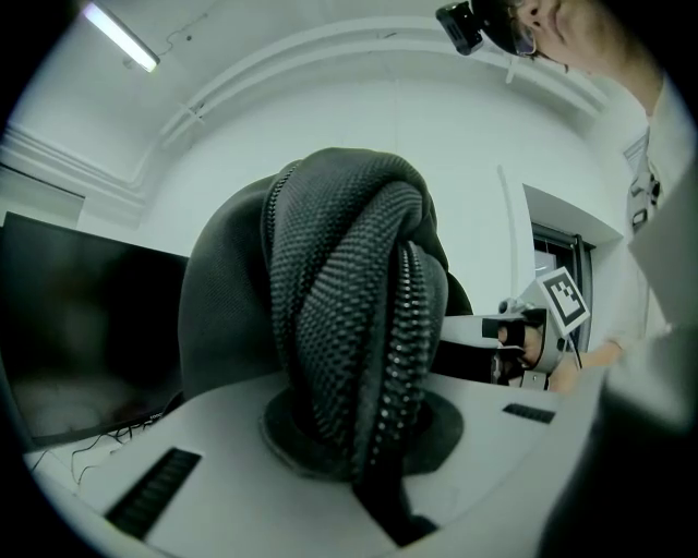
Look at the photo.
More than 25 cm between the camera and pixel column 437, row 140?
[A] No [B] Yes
B
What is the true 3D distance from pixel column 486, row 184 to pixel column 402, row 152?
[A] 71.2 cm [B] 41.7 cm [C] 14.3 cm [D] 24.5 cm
B
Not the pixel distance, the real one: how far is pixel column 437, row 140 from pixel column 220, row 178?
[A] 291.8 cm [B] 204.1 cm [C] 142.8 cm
C
